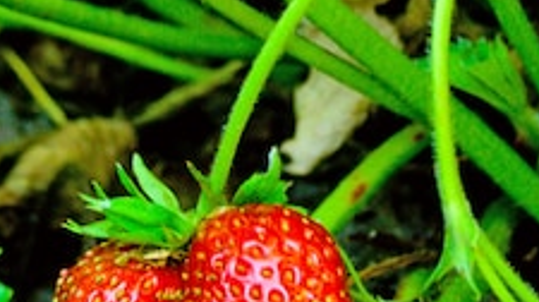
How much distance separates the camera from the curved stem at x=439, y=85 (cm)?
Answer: approx. 26 cm
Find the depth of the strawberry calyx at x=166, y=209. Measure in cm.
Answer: approx. 29 cm
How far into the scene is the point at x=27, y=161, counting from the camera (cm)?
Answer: approx. 39 cm
